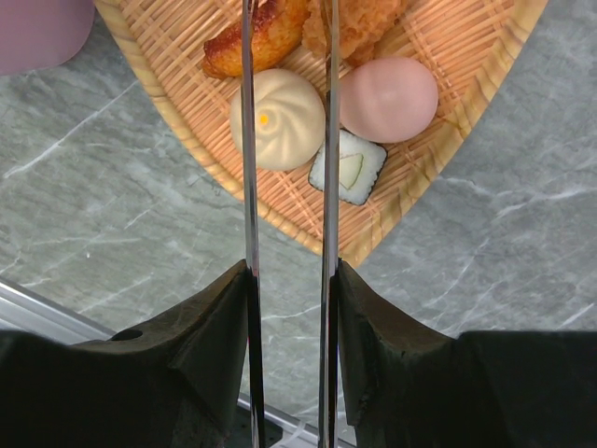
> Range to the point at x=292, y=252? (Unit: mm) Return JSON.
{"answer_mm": 307}
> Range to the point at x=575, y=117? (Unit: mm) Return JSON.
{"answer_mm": 245}
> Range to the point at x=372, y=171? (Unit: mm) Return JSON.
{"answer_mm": 226}
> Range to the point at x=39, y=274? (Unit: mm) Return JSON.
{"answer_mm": 326}
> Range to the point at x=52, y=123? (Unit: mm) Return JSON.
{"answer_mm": 256}
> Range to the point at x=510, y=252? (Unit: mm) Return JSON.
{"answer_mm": 302}
